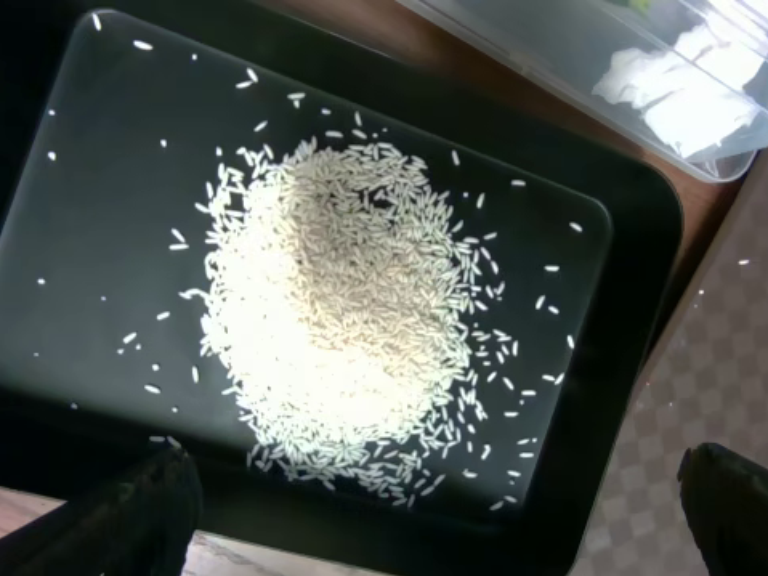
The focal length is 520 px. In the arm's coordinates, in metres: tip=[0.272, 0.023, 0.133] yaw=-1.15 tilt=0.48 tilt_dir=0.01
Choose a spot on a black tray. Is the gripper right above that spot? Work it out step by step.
Black tray: at (28, 446)
Where the gripper would land: (371, 360)
Offset right in the picture ≈ -0.133 m
Offset up in the picture ≈ -0.030 m
Picture right, in the arm's axes = (cos(yaw), sin(yaw)) = (cos(-1.15), sin(-1.15)) = (0.408, -0.913)
Picture up, in the arm's axes = (-sin(yaw), cos(yaw)) = (0.913, 0.408)
Move = offset right × picture right + offset up × picture up = -0.133 × (0.408, -0.913) + (-0.030) × (0.913, 0.408) = (-0.082, 0.109) m
Goal = tip + move = (0.272, 0.023) + (-0.082, 0.109) = (0.190, 0.132) m
Distance to move = √((-0.082)² + 0.109²) = 0.136 m
Lined up (within 0.02 m)? 0.136 ≥ 0.02, so no
